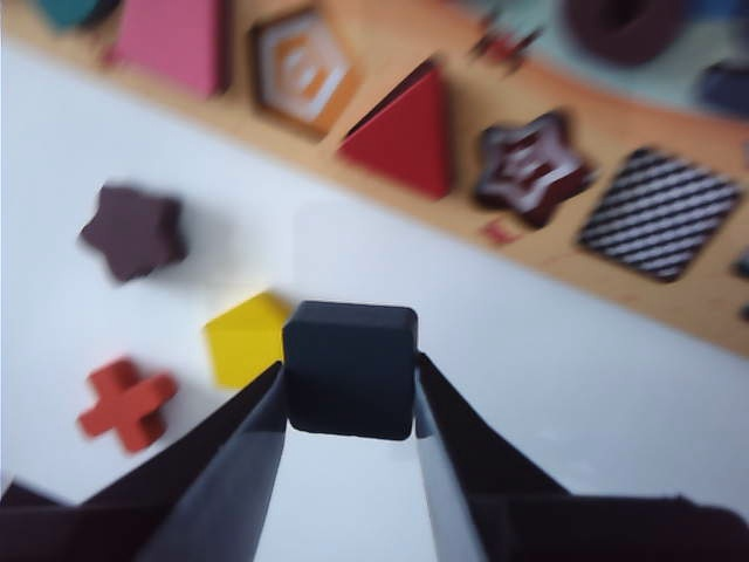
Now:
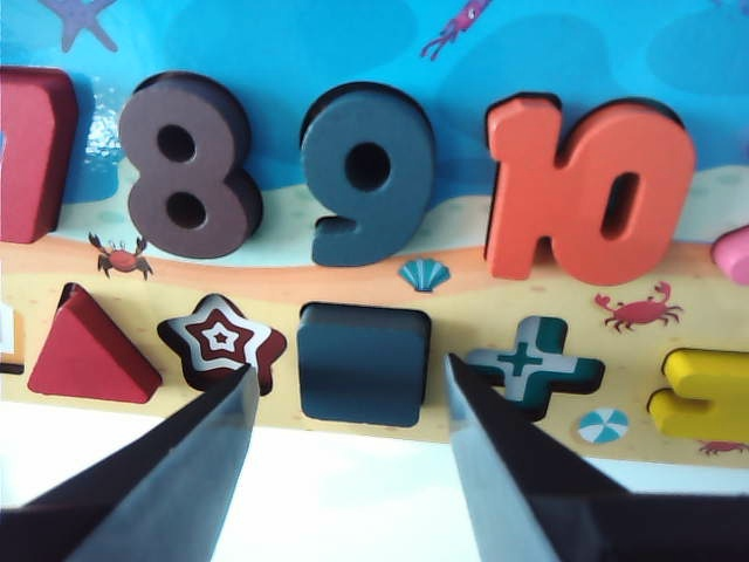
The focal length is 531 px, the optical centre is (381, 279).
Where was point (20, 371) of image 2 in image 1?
[319, 137]
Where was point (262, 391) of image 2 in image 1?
[531, 228]
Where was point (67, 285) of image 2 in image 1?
[428, 59]
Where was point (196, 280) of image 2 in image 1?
[552, 93]
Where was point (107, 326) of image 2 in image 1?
[442, 113]
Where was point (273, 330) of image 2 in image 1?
[579, 169]
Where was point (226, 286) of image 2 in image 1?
[576, 108]
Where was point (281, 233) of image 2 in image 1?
[668, 68]
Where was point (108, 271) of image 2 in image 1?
[479, 55]
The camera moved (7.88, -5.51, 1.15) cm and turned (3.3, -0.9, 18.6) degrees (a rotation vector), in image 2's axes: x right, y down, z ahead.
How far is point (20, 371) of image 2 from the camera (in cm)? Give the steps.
In image 1: (319, 137)
Lens distortion: small
Without the rotation = (319, 137) rotated by (-3.3, 0.9, -18.6) degrees = (291, 194)
Disparity in x = 291 - 20 = 271 px
Pixels from centre = 291 - 381 = -90 px
Depth = (focal length · move right - pixels from centre · move ahead) / disparity = (531 · 7.88 - (-90) · 1.15) / 271 = (4184.28 - (-103.5)) / 271 = 4287.78 / 271 = 15.8 cm
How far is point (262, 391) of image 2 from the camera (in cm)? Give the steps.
In image 1: (531, 228)
Lens distortion: small
Without the rotation = (531, 228) rotated by (-3.3, 0.9, -18.6) degrees = (520, 212)
Disparity in x = 520 - 262 = 258 px
Pixels from centre = 520 - 381 = 139 px
Depth = (focal length · move right - pixels from centre · move ahead) / disparity = (531 · 7.88 - 139 · 1.15) / 258 = (4184.28 - 159.85) / 258 = 4024.43 / 258 = 15.6 cm
